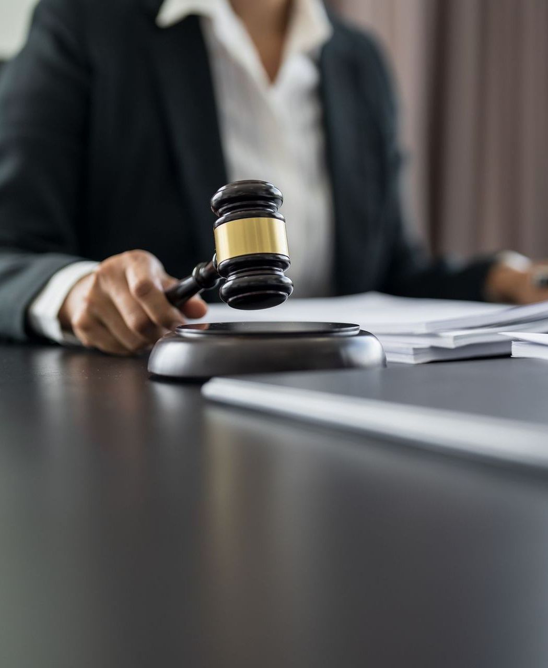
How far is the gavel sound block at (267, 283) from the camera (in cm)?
40.3
